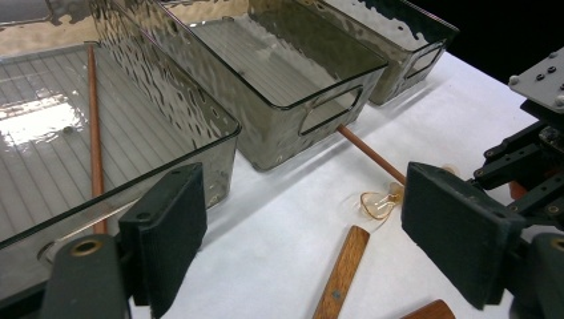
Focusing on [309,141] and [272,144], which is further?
[309,141]

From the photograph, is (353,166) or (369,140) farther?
(369,140)

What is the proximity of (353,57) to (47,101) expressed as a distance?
296mm

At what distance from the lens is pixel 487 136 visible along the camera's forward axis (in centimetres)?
37.3

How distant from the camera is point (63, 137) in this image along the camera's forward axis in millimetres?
236

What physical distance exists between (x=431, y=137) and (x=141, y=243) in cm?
35.6

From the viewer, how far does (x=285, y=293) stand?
0.645 feet

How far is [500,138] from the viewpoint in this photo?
14.83 inches

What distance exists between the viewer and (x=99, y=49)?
31.8 centimetres

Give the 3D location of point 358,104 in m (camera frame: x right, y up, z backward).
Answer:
(0.079, 0.058, -0.298)

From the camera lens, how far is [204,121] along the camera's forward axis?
0.709 feet

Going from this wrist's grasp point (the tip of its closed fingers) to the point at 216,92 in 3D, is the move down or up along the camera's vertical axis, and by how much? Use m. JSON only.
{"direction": "up", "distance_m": 0.067}

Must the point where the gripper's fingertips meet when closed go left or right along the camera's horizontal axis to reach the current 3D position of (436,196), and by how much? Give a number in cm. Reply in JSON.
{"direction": "right", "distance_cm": 3.5}

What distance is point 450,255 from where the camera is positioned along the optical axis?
79mm

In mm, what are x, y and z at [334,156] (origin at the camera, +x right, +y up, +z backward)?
(53, 4, -291)

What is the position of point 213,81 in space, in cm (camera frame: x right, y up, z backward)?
(-5.9, 6.7, -24.7)

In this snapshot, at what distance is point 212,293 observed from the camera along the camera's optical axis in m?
0.186

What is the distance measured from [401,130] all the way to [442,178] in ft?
0.907

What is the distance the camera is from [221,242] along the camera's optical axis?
0.688 feet

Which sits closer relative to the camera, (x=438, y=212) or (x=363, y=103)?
(x=438, y=212)

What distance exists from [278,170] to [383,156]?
0.120m

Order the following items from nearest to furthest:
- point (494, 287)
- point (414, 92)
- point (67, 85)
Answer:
1. point (494, 287)
2. point (67, 85)
3. point (414, 92)

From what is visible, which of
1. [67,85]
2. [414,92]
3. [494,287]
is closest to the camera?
[494,287]

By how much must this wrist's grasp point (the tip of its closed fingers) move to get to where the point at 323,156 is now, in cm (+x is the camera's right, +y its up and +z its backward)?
(3.2, 1.1, -17.4)

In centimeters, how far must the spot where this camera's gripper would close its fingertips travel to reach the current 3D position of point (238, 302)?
11.8

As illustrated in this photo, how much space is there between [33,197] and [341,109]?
29.4 cm

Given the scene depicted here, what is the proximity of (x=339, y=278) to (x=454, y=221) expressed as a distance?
0.140m
